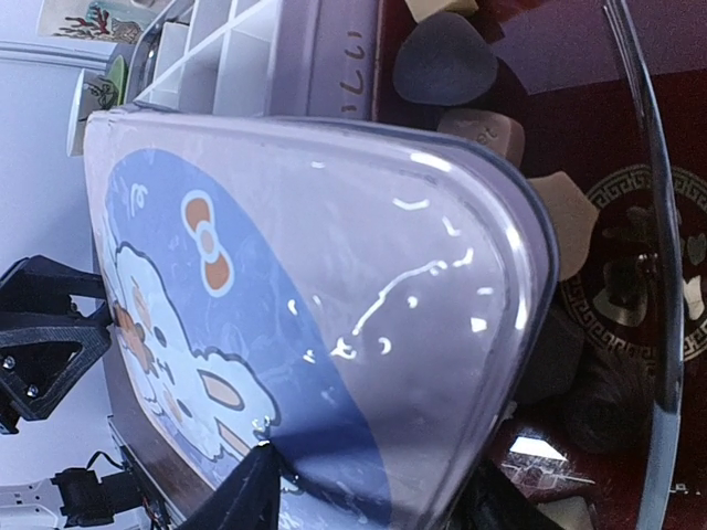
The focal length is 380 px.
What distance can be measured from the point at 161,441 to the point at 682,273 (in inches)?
18.21

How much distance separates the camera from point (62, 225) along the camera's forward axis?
1.784 ft

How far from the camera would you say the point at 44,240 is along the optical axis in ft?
1.695

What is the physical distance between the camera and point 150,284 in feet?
0.365

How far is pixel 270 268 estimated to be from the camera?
72 millimetres

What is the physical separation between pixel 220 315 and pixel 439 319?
58 mm

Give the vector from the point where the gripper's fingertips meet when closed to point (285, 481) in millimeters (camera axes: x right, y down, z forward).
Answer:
(-23, 9, 3)

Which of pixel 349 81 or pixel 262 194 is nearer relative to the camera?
pixel 262 194

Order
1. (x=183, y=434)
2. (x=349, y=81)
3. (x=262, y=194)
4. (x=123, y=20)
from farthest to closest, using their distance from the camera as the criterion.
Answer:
(x=123, y=20) → (x=183, y=434) → (x=349, y=81) → (x=262, y=194)

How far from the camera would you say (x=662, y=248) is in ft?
0.248

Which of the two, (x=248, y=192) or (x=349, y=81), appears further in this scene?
(x=349, y=81)

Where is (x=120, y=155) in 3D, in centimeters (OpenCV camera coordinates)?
(-8.0, -3.6, 10.5)

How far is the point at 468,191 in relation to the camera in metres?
0.047

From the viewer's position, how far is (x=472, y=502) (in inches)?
2.74

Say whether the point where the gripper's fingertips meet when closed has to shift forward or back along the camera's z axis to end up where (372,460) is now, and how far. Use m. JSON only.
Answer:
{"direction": "back", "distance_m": 0.021}

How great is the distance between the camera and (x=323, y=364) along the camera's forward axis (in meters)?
0.071

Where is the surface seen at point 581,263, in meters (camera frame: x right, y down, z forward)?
(0.053, 0.000, 0.078)

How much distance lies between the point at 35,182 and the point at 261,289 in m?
0.733

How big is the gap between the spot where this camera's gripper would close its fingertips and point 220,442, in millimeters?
54

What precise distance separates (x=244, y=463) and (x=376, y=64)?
125mm

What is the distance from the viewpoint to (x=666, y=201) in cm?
7.4

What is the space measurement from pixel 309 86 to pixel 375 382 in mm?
83

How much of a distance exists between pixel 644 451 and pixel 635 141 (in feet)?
0.288

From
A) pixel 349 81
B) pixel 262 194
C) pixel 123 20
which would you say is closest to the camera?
pixel 262 194

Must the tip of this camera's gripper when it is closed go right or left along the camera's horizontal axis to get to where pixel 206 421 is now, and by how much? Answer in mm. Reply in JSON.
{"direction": "left", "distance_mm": 55}

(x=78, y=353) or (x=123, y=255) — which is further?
(x=78, y=353)

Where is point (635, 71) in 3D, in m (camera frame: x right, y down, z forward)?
(0.078, -0.054, 0.076)
